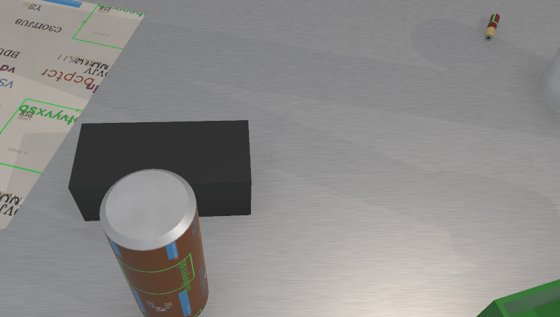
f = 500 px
[INFO] distance from camera to the battery at pixel column 492, row 27: 592 mm
[INFO] the point at column 22, row 164 distance from lens: 447 mm
[INFO] the battery at pixel column 492, row 27 ↔ the point at column 193, row 170 distance: 413 mm
[INFO] distant one of the point at column 126, row 148, the can at pixel column 157, row 242: the point at column 126, row 148
[INFO] sensor-to-point at column 261, row 152 distance: 472 mm
[INFO] sensor-to-point at column 193, row 170 distance: 391 mm
[INFO] estimated depth of the box at pixel column 171, row 149: 402 mm
[INFO] closer: the point at column 114, row 113 or the point at column 118, row 198: the point at column 118, row 198
